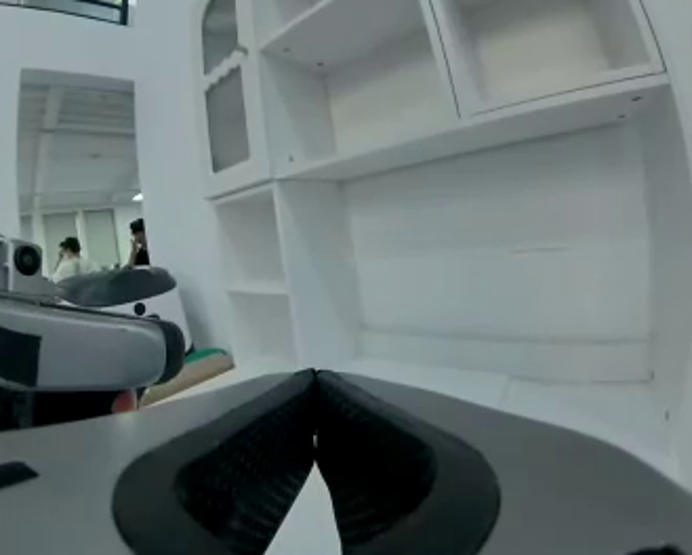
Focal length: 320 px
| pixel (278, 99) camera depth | 65 centimeters |
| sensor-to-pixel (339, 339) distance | 84 centimeters |
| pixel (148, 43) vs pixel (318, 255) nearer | pixel (318, 255) |
